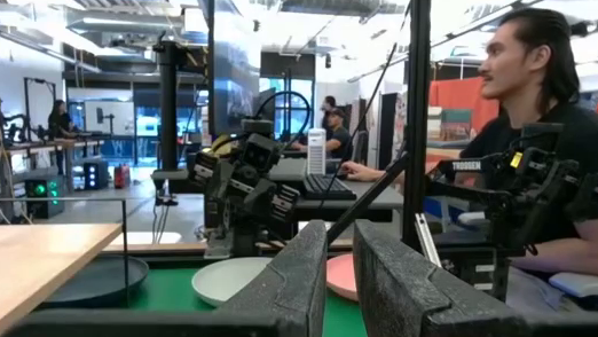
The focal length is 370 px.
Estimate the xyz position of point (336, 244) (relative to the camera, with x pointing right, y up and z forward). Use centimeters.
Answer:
(8.5, -17.4, 84.3)

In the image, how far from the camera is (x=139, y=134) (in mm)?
5029

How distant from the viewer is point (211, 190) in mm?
612

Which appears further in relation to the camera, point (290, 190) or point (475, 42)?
point (475, 42)

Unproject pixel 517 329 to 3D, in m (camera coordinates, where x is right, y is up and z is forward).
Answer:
(0.021, -0.016, 0.035)

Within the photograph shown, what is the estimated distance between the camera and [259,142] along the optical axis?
2.056 feet

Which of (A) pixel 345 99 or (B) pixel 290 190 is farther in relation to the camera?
(A) pixel 345 99

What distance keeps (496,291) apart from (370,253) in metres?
0.914

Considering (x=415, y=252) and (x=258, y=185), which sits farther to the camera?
(x=258, y=185)

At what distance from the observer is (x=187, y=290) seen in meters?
0.623

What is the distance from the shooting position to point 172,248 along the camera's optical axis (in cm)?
81.3

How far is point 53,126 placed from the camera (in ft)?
15.390

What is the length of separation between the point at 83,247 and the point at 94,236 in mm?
40

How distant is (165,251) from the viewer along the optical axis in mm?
788

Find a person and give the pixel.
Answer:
[596,148]

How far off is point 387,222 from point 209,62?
69.0 cm

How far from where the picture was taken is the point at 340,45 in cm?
503.5

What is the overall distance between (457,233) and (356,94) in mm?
4453
